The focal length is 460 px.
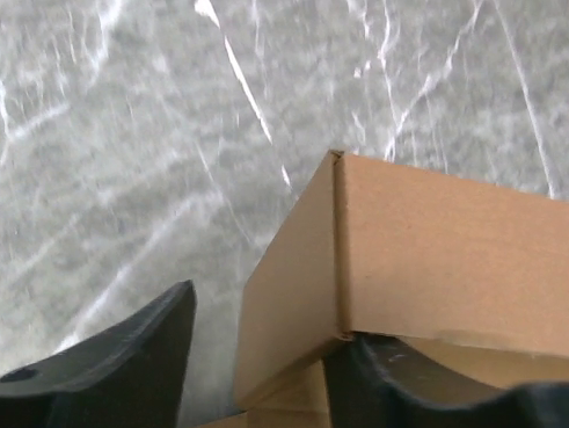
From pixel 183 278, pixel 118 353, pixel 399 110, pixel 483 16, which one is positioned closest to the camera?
pixel 118 353

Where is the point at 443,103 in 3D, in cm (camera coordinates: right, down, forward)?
(9.4, -6.5, 27.6)

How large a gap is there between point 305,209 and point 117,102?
4.75 inches

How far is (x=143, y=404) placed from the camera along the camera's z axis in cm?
9.2

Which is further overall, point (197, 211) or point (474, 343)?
point (197, 211)

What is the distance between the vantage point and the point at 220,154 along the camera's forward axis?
212mm

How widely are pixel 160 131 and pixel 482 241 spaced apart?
0.482 ft

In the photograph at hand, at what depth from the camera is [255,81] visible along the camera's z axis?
236mm

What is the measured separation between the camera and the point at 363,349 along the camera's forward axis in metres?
0.091

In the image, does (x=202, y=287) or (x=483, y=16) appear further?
(x=483, y=16)

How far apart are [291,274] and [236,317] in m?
0.060

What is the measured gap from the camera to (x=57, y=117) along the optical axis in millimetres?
193

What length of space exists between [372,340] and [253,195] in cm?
12.3

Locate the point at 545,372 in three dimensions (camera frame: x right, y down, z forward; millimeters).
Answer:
(120, 73, 205)

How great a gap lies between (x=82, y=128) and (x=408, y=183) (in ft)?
0.475

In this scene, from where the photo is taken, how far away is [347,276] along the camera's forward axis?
101 mm

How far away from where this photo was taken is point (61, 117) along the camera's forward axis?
0.194 m

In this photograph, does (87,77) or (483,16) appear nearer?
(87,77)

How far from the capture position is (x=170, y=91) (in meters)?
0.217

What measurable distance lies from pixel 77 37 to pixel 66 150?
0.060m

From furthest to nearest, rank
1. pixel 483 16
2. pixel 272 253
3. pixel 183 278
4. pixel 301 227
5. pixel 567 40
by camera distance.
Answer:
pixel 567 40 > pixel 483 16 > pixel 183 278 > pixel 272 253 > pixel 301 227

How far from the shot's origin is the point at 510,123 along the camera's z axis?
288mm

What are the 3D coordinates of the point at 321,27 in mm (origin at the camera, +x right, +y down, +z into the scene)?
(21, -107, 268)
